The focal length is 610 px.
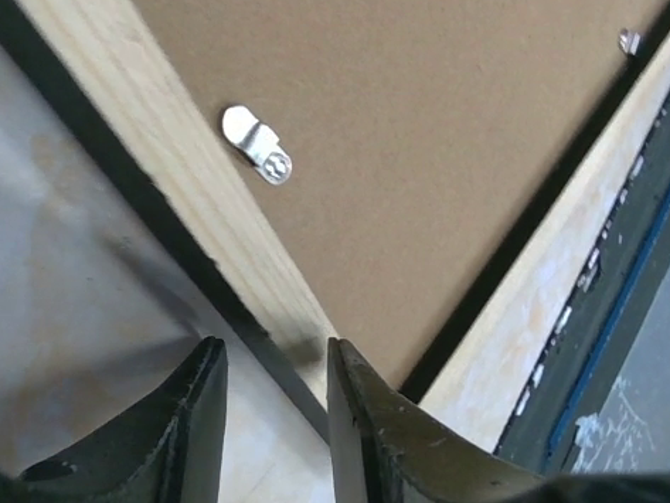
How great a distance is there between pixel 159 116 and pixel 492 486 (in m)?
0.085

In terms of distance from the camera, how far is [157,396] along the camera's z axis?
10.4cm

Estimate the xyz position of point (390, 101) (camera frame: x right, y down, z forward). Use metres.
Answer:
(0.014, -0.040, 0.169)

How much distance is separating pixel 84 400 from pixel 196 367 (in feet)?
0.090

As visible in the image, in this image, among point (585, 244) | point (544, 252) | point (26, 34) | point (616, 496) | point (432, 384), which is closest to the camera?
point (616, 496)

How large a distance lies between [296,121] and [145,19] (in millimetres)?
45

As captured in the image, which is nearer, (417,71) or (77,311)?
(77,311)

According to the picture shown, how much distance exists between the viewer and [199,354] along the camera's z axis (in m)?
0.131

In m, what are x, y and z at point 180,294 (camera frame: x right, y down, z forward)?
(-0.036, 0.010, 0.138)

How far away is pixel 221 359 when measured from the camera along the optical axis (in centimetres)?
13.6

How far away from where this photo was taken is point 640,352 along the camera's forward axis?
435 mm

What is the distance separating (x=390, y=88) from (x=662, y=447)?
558 mm

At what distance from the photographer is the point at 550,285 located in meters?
0.304

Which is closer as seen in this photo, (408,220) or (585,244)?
(408,220)

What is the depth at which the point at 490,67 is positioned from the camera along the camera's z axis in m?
0.201

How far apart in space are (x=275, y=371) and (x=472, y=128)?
0.331 ft

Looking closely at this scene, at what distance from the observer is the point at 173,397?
103mm

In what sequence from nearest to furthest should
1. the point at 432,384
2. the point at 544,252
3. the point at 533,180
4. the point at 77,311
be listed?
the point at 77,311
the point at 432,384
the point at 533,180
the point at 544,252

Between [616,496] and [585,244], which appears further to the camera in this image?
[585,244]

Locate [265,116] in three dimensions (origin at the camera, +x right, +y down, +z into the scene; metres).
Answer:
(-0.016, -0.030, 0.139)

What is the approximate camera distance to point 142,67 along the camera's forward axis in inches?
4.28

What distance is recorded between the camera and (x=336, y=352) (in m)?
0.137
